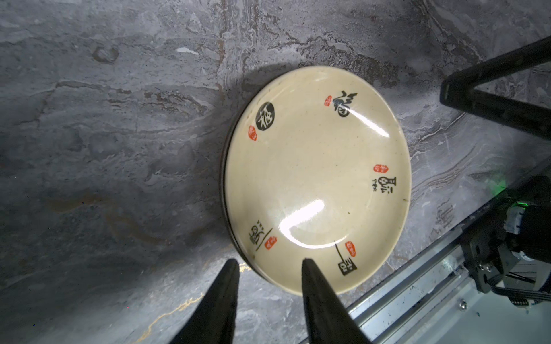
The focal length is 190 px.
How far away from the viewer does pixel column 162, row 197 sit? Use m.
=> 0.137 metres.
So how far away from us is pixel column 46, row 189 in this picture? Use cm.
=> 11.8 centimetres.
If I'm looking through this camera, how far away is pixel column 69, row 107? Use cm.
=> 12.2 centimetres.
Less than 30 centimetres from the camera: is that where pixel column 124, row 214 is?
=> Yes.
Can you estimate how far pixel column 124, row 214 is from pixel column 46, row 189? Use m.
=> 0.044 metres.
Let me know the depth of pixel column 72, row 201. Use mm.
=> 121 millimetres.
